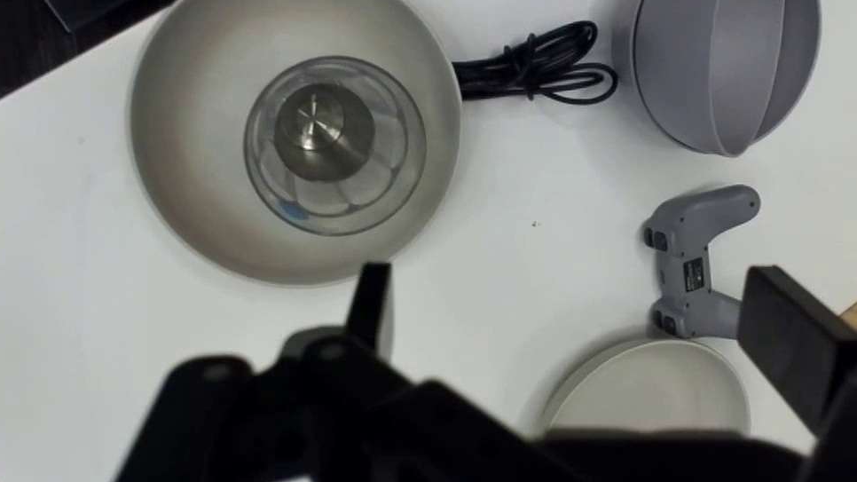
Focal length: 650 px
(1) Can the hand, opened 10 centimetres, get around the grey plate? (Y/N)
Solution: N.
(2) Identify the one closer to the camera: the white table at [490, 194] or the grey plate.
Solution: The grey plate is closer.
